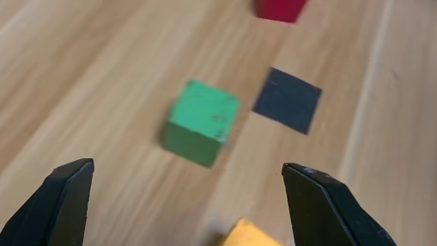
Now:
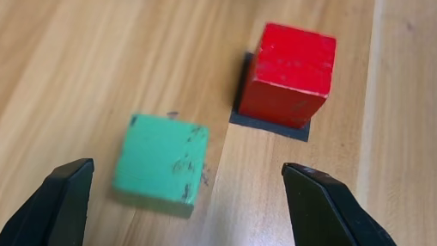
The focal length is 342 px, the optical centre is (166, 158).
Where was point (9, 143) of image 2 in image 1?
[86, 91]
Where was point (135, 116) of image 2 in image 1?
[190, 80]
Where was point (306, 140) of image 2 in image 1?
[306, 133]
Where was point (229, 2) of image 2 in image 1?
[264, 32]
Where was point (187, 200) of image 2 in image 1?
[219, 139]
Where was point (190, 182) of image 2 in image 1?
[222, 128]
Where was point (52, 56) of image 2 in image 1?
[128, 41]
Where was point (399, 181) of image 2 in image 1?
[372, 175]
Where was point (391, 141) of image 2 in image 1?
[369, 148]
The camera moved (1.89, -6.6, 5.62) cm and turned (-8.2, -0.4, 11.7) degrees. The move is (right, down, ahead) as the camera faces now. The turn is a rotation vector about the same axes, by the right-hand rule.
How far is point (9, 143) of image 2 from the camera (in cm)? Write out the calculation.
Match in image 1: (86, 91)
Lens distortion: small
Corrected for the turn = (86, 91) rotated by (8.2, 0.4, -11.7) degrees = (68, 57)
Disparity in y = 57 - 143 = -86 px
Pixels from centre = 57 - 158 = -101 px
Depth = (focal length × move down - pixels from centre × move ahead) / disparity = (342 × (-6.6) - (-101) × 5.62) / (-86) = (-2257.2 - (-567.62)) / (-86) = -1689.58 / (-86) = 19.6 cm
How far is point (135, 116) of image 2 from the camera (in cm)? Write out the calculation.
Match in image 1: (190, 80)
Lens distortion: small
Corrected for the turn = (190, 80) rotated by (8.2, 0.4, -11.7) degrees = (171, 23)
Disparity in y = 23 - 116 = -93 px
Pixels from centre = 23 - 158 = -135 px
Depth = (focal length × move down - pixels from centre × move ahead) / disparity = (342 × (-6.6) - (-135) × 5.62) / (-93) = (-2257.2 - (-758.7)) / (-93) = -1498.5 / (-93) = 16.1 cm
